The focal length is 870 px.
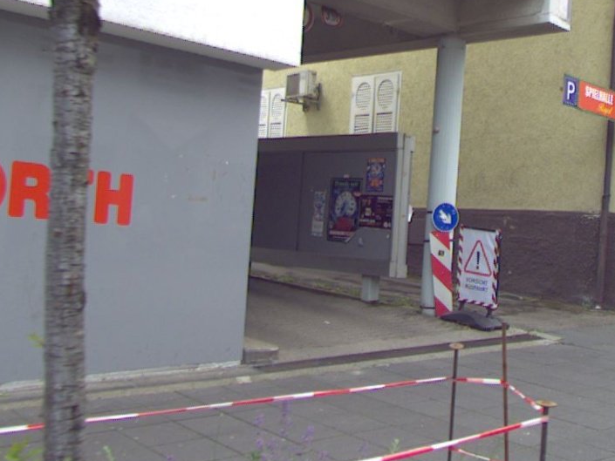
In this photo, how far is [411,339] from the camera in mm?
8823

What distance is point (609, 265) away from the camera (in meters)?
12.4

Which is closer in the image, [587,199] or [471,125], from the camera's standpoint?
[587,199]

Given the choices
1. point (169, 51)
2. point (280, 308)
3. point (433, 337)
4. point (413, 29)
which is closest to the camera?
point (169, 51)

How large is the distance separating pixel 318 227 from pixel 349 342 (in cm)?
372

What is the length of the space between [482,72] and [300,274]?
456cm

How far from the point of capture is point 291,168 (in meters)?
12.4

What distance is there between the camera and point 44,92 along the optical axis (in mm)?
6320

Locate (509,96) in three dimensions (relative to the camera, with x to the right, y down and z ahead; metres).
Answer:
(3.34, -2.12, 14.05)

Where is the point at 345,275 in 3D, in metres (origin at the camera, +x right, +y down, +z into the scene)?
(0.62, 0.70, 14.00)

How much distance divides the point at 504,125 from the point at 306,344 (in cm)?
720

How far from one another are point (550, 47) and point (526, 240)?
2960 mm

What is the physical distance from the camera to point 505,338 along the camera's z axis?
9336 millimetres

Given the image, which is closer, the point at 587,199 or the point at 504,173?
the point at 587,199

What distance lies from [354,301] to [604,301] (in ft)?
13.1

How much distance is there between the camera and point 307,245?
12196 millimetres

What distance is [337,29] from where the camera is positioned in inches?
468

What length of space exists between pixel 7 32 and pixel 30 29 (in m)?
0.17

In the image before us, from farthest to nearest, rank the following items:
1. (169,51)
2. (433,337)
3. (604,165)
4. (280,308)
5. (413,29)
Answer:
(604,165) > (413,29) > (280,308) > (433,337) > (169,51)

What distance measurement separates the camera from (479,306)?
11270 mm

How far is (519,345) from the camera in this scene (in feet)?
29.3

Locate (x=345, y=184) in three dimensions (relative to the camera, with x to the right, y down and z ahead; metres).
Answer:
(0.53, -0.60, 11.66)

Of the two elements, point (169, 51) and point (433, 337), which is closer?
point (169, 51)
